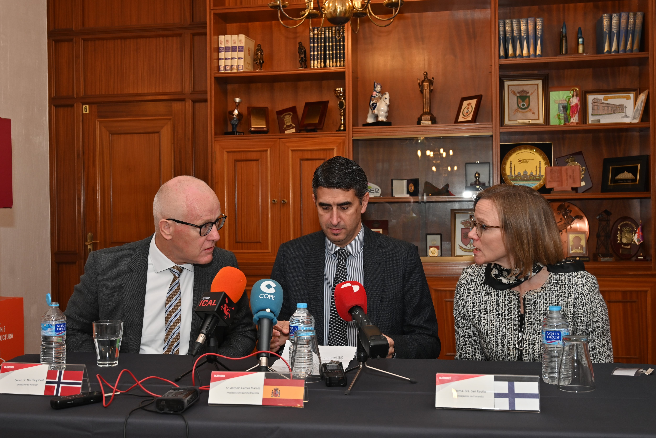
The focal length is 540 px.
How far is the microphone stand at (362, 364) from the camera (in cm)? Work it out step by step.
Opposite edges: (351, 382), (416, 382)
Actual size: about 17.3 cm
Apparent size = 416 - 351 = 65 px
Depth = focal length * actual size / apparent size = 540 * 17.3 / 65 = 143.7 cm
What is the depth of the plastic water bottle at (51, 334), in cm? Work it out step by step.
Opposite edges: (50, 293), (50, 364)
Actual size: about 22.0 cm
Apparent size = 364 - 293 = 71 px
Depth = focal length * actual size / apparent size = 540 * 22.0 / 71 = 167.3 cm
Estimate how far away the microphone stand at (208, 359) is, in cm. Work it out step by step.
Opposite edges: (174, 380), (230, 368)
Actual size: about 16.2 cm
Apparent size = sqrt((230 - 174)^2 + (380 - 368)^2) = 57 px
Depth = focal length * actual size / apparent size = 540 * 16.2 / 57 = 153.5 cm
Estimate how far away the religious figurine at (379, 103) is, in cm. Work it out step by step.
Opposite edges: (379, 82), (368, 125)
Actual size: about 33.3 cm
Apparent size = sqrt((379 - 368)^2 + (125 - 82)^2) = 44 px
Depth = focal length * actual size / apparent size = 540 * 33.3 / 44 = 408.7 cm
